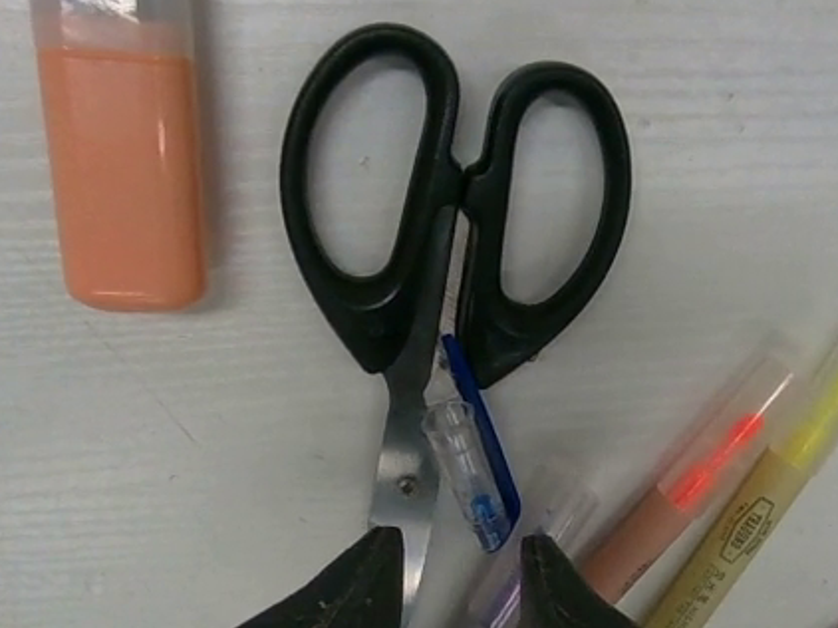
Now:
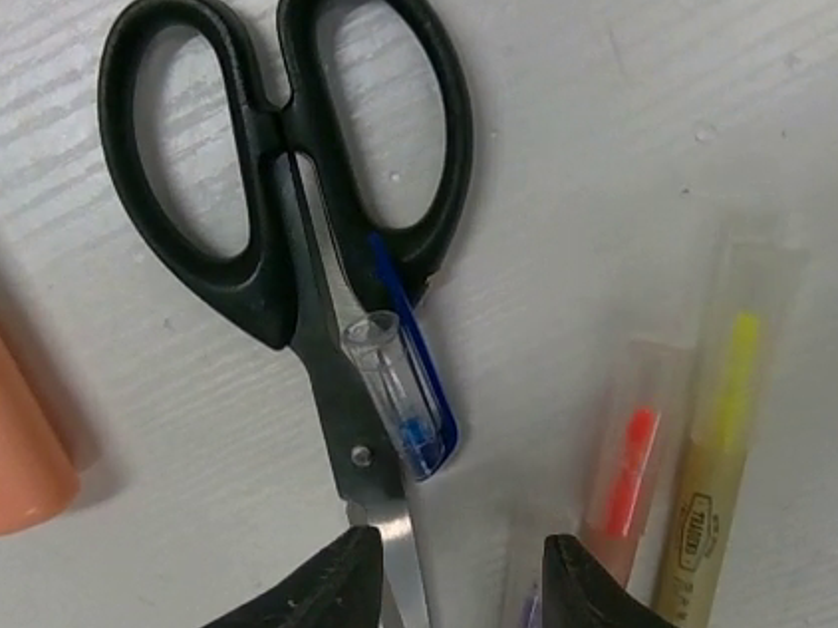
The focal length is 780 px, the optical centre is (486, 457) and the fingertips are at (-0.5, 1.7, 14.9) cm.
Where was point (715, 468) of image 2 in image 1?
[783, 480]
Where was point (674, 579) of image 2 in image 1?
[709, 566]
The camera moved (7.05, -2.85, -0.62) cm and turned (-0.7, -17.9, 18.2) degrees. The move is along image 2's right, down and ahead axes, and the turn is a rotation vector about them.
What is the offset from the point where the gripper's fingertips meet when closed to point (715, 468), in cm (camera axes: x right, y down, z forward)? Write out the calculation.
Same point in image 1: (783, 480)
Lens distortion: small
Corrected for the turn = (783, 480) rotated by (0.7, 17.9, -18.2) degrees = (1096, 318)
Parallax in x = 1096 - 715 = 381 px
Pixels from centre = 1096 - 486 = 610 px
Depth = (focal length · move right - pixels from centre · move ahead) / parallax = (780 · 7.05 - 610 · (-0.62)) / 381 = (5499 - (-378.2)) / 381 = 5877.2 / 381 = 15.4 cm
Right of the camera = (x - centre x) · depth / focal length = (715 - 486) · 15.4 / 780 = 4.5 cm
Down from the camera = (y - centre y) · depth / focal length = (468 - 457) · 15.4 / 780 = 0.2 cm
Offset = (right, down, depth) - fingertips = (4.5, 0.2, 15.4) - (-0.5, 1.7, 14.9) = (5.0, -1.5, 0.5) cm
Would the fingertips close on that exact spot? no
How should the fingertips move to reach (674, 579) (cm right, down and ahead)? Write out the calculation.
Same point in image 1: (709, 566)
Lens distortion: small
Corrected for the turn = (709, 566) rotated by (0.7, 17.9, -18.2) degrees = (1032, 443)
Parallax in x = 1032 - 674 = 358 px
Pixels from centre = 1032 - 486 = 546 px
Depth = (focal length · move right - pixels from centre · move ahead) / parallax = (780 · 7.05 - 546 · (-0.62)) / 358 = (5499 - (-338.52)) / 358 = 5837.52 / 358 = 16.3 cm
Right of the camera = (x - centre x) · depth / focal length = (674 - 486) · 16.3 / 780 = 3.9 cm
Down from the camera = (y - centre y) · depth / focal length = (579 - 457) · 16.3 / 780 = 2.5 cm
Offset = (right, down, depth) - fingertips = (3.9, 2.5, 16.3) - (-0.5, 1.7, 14.9) = (4.4, 0.8, 1.4) cm
Would the fingertips close on that exact spot? maybe
